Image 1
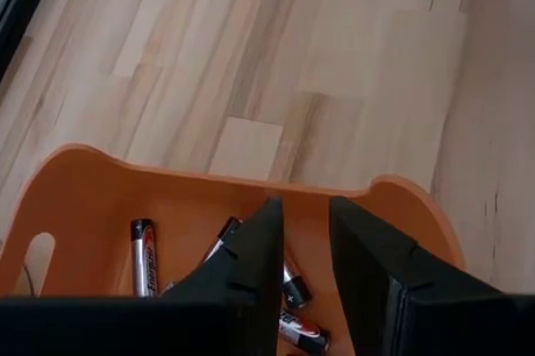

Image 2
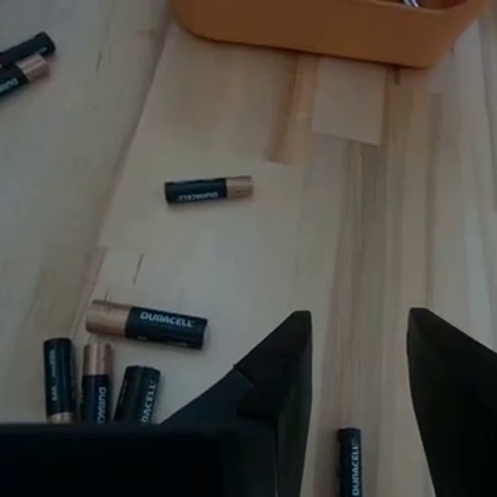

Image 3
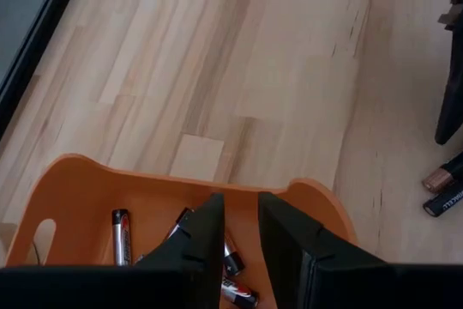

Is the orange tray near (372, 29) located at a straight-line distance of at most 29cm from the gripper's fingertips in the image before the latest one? Yes
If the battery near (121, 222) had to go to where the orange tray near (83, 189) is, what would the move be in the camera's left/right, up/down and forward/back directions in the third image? Left: 2.2cm, up: 3.1cm and back: 2.2cm
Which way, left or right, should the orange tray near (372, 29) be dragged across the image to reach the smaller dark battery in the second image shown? Left
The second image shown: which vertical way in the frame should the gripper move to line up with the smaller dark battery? Down
